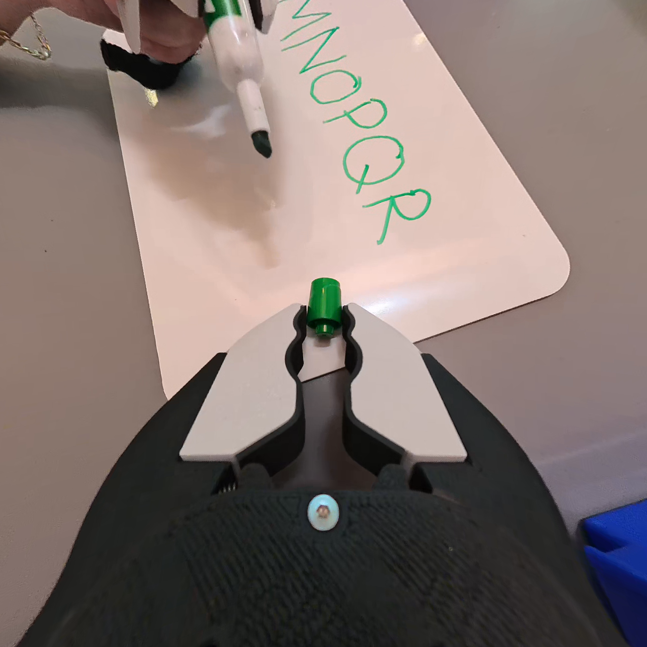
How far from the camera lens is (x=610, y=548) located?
10.5 centimetres

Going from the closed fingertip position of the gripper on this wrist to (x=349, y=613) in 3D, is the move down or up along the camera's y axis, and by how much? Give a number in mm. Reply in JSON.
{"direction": "down", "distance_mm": 49}

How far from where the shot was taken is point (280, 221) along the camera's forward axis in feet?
0.543

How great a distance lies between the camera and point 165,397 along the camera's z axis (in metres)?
0.143

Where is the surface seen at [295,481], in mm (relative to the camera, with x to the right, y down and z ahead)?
(-14, 75, 130)

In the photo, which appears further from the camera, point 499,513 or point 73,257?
point 73,257

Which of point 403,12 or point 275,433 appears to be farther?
point 403,12

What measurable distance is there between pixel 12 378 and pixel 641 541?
0.292m

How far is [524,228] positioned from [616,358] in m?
0.081

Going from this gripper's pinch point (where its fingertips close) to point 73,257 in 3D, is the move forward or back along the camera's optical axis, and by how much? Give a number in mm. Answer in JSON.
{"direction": "forward", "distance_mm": 22}

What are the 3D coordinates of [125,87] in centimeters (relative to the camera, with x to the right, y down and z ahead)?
(-14.7, -17.5, 20.1)

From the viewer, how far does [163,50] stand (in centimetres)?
16.3

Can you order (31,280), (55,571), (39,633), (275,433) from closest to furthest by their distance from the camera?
(39,633), (275,433), (55,571), (31,280)

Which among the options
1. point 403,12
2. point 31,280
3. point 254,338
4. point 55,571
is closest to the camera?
point 254,338

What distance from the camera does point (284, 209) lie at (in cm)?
16.8

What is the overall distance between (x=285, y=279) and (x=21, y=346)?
6.09 inches

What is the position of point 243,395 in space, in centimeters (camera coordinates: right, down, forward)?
(-2.3, 2.1, 7.8)

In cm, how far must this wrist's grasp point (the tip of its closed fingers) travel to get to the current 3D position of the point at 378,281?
3.5

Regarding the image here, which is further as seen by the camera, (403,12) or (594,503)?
(403,12)

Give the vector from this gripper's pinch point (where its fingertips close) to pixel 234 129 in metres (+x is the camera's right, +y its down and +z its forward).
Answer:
(-0.061, -0.126, 0.041)

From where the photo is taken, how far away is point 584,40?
191mm

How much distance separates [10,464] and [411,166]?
0.905 feet

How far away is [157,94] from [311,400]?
243mm

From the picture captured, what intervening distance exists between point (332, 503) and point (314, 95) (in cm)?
23.8

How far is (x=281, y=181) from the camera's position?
173mm

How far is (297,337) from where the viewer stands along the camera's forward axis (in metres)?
0.103

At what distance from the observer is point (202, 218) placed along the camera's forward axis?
0.169m
